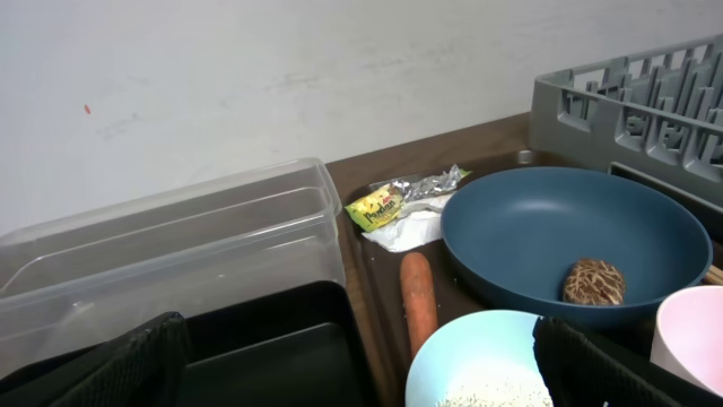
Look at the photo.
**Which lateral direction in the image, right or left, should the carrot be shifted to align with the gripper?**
Left

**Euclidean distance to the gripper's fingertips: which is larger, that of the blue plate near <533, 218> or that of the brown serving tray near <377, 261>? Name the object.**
The blue plate

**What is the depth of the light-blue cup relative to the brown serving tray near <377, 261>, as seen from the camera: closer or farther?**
Closer

